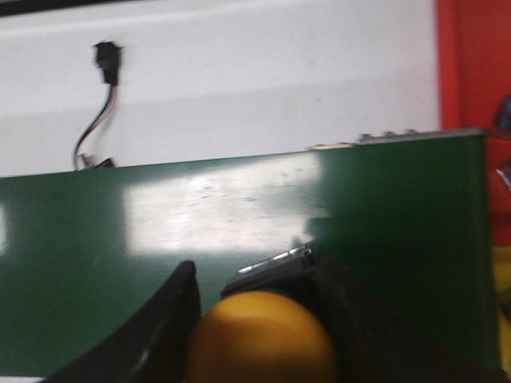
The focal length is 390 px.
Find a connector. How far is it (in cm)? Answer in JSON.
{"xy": [107, 51], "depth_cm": 36.5}
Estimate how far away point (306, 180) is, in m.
0.257
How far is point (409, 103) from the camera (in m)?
0.314
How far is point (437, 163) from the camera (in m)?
0.242
